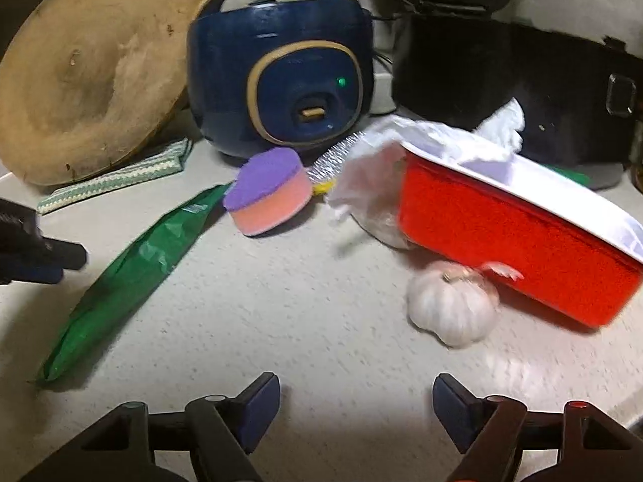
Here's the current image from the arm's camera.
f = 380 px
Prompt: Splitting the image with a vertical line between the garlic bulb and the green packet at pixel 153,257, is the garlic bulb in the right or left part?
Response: right

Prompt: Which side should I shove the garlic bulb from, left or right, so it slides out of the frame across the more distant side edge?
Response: right

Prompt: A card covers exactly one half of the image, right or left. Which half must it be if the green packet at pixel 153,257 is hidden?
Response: left

